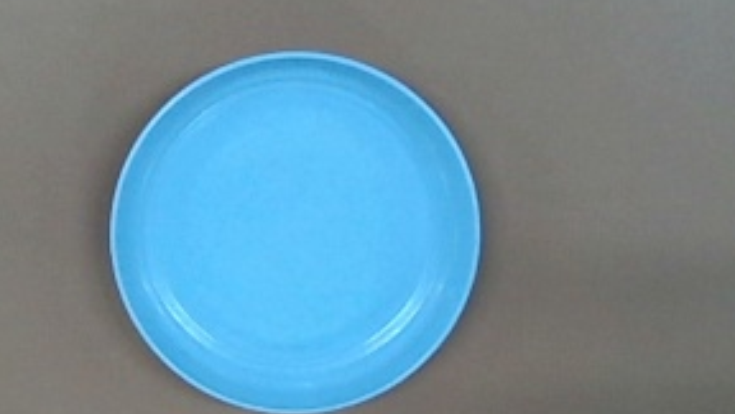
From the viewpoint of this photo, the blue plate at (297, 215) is 55 centimeters away.
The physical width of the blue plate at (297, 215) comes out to 20 centimeters.
